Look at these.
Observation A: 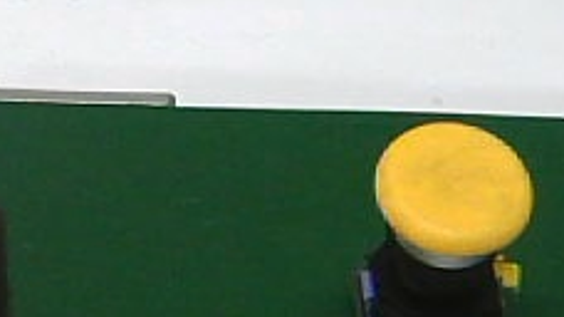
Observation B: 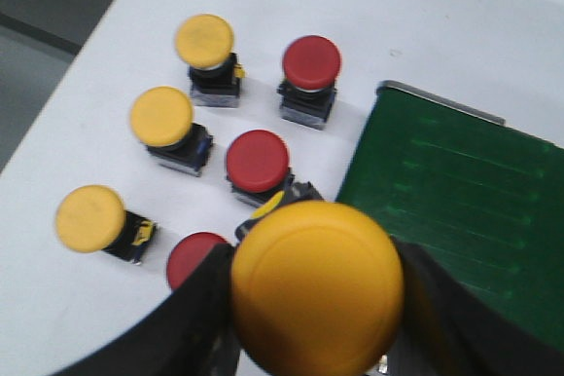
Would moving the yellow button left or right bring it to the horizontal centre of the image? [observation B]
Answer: right
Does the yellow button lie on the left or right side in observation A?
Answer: right
